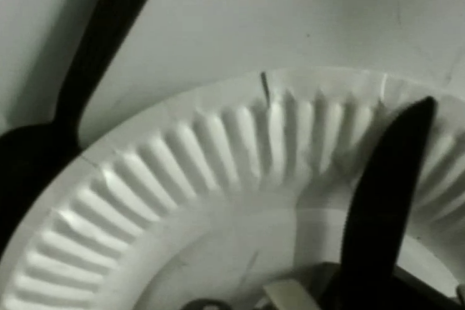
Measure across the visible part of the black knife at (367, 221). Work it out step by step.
Physical span ≈ 1.8 cm
Opposite edges: (347, 216), (404, 232)
Apparent span = √((404 − 347)² + (232 − 216)²) = 59 px
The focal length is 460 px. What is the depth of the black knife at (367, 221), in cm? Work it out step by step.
Depth = focal length × physical span ÷ apparent span = 460 × 1.8 ÷ 59 = 14.0 cm
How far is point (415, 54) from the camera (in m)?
0.148
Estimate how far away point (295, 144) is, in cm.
13.7
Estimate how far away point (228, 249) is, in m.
0.157
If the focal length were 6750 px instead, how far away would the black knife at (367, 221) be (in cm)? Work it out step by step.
Depth = focal length × physical span ÷ apparent span = 6750 × 1.8 ÷ 59 = 205.9 cm
